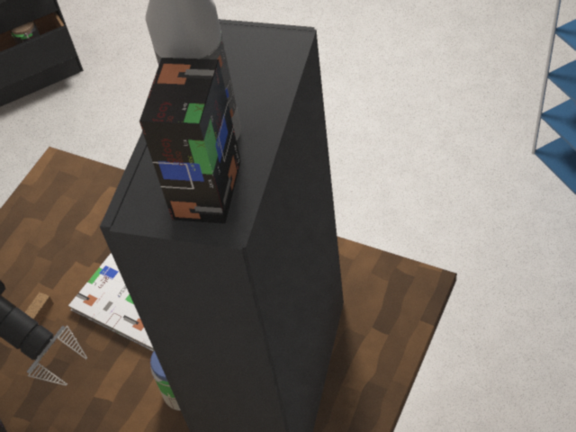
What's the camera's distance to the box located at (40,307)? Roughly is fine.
1.8 m
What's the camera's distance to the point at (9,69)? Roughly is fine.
3.0 m
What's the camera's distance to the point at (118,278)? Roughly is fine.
1.8 m
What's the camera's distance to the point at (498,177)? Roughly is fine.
2.8 m
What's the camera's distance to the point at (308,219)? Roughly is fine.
1.3 m
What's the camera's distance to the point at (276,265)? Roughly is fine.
1.2 m
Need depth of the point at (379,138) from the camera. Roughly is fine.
3.0 m
